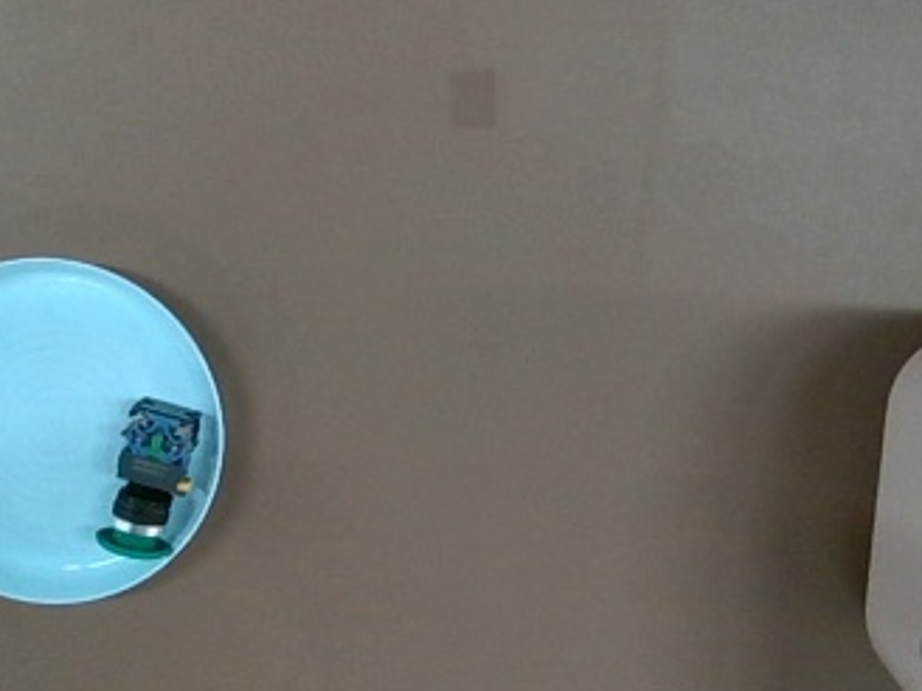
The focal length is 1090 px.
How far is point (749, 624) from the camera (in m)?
0.589
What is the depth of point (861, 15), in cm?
55.4
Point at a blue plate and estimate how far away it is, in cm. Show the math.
Location: (9, 383)
Opposite edges: (47, 259), (47, 602)
Apparent span = 602 - 259 = 343 px
Physical span ≈ 18.4 cm
Distance = focal length * physical span / apparent span = 1090 * 18.4 / 343 = 58.5 cm
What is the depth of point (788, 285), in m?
0.569
